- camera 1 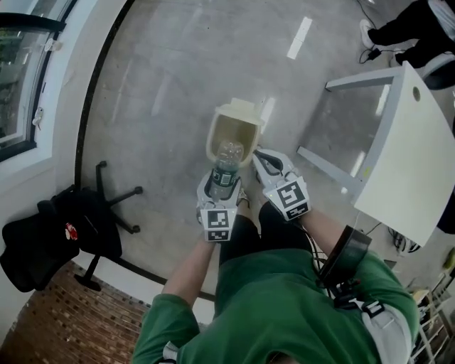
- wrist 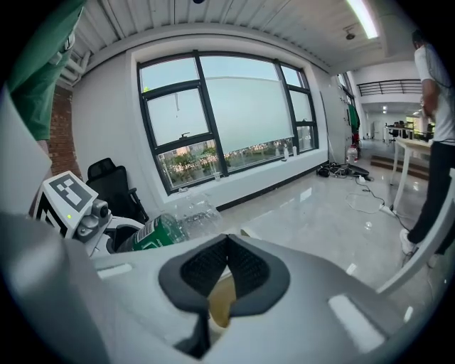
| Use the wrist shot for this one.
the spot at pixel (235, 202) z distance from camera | 1.52 metres |
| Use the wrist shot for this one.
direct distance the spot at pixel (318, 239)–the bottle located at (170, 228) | 1.10 metres |
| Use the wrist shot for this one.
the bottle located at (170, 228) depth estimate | 0.11 metres |
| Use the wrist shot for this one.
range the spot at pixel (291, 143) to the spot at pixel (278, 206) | 1.50 metres |
